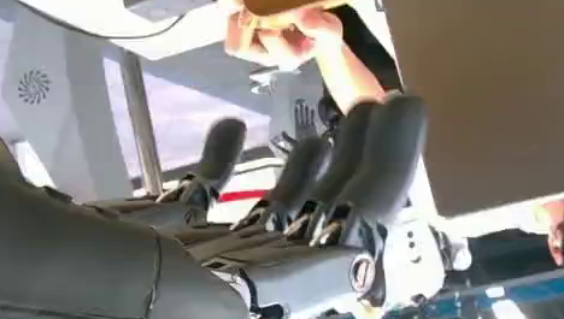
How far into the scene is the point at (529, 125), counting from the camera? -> 281 mm
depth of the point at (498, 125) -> 286 mm
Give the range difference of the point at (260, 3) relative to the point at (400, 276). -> -1853 mm
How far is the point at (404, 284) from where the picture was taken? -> 2052 mm
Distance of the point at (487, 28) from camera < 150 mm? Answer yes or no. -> no
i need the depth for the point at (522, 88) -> 289 mm
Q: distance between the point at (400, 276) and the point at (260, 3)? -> 1985 mm
